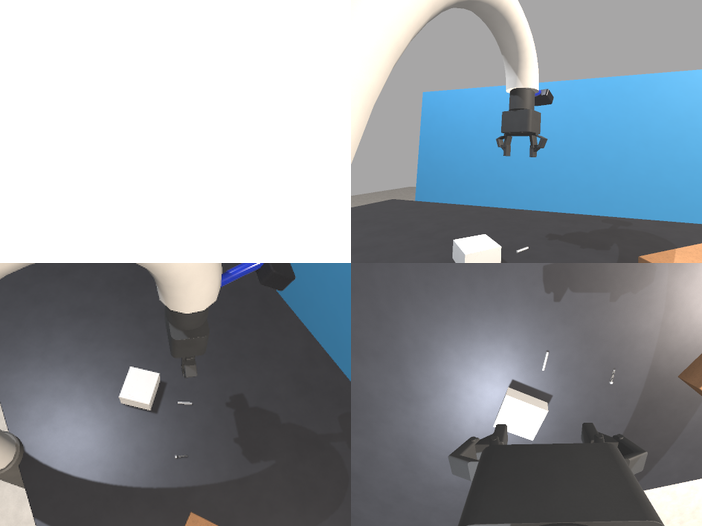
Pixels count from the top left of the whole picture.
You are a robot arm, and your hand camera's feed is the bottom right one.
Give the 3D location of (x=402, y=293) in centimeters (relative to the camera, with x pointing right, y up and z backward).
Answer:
(-17.9, 14.6, -32.1)

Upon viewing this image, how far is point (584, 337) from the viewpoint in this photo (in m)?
0.333

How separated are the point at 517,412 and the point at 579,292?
0.672 ft

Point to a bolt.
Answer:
(612, 377)

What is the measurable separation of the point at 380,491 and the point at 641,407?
23.70 inches

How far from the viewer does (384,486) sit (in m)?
0.487

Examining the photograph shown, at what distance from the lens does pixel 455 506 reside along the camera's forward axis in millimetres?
507

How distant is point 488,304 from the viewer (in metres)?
0.321

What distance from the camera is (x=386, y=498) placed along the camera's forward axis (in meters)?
0.504

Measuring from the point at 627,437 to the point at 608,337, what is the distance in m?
0.202

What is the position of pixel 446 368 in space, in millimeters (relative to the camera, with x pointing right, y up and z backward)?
(-134, 42, -364)

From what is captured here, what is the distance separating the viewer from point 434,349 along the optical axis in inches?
13.86

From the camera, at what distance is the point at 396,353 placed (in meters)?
0.358

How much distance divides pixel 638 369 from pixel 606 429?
12.4cm

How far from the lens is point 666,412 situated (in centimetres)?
37.9

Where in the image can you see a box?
(521, 413)
